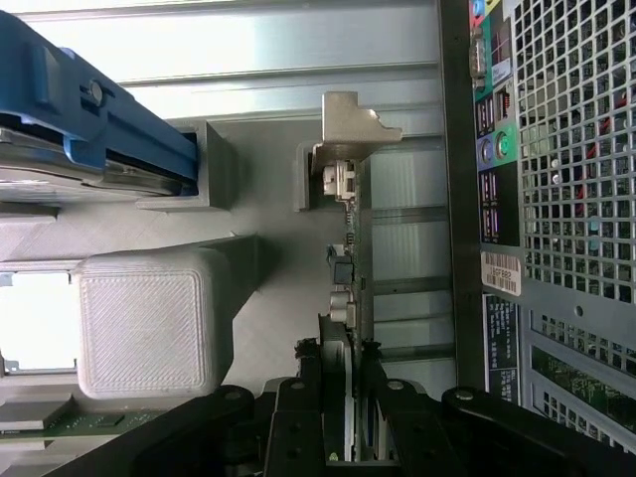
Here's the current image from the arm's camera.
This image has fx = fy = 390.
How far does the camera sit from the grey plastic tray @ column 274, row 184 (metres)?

0.212 meters

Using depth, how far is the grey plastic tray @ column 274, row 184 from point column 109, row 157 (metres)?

0.113 meters

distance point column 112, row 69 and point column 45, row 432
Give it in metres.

0.192 meters

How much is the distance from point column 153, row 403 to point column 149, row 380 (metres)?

0.164 meters

